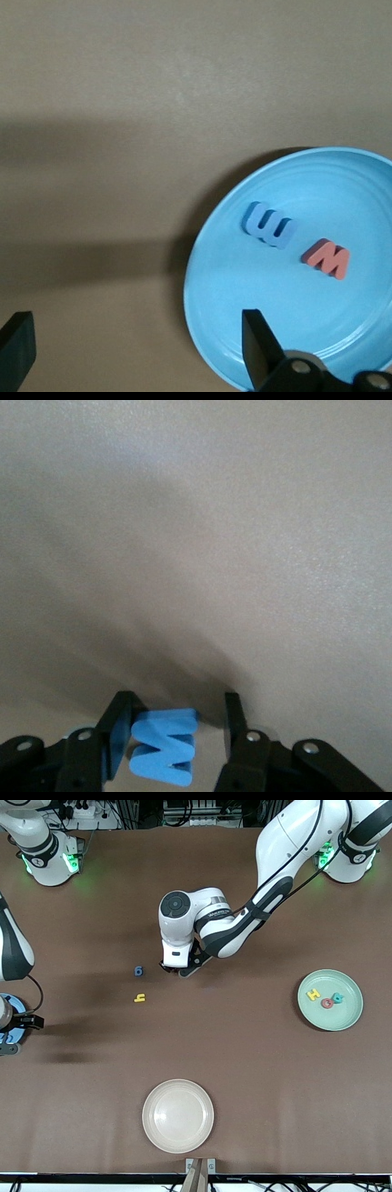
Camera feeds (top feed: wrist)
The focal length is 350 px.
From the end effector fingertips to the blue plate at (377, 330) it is 8.9 inches.
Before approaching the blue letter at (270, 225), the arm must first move 3.5 inches right and 0.8 inches up.
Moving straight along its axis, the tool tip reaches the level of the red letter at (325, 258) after 3.8 inches.
